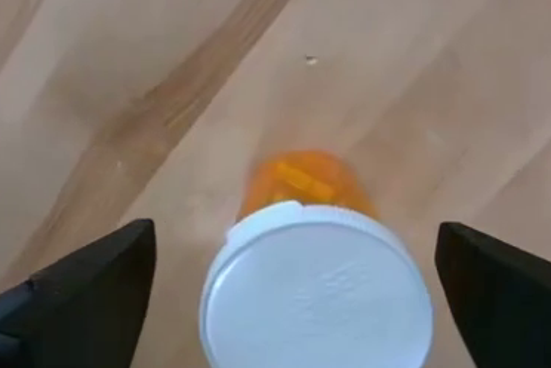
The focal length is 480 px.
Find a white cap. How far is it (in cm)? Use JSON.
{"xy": [316, 313], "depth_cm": 8.7}
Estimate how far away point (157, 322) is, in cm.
16.3
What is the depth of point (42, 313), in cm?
6.2
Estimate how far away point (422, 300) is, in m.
0.085
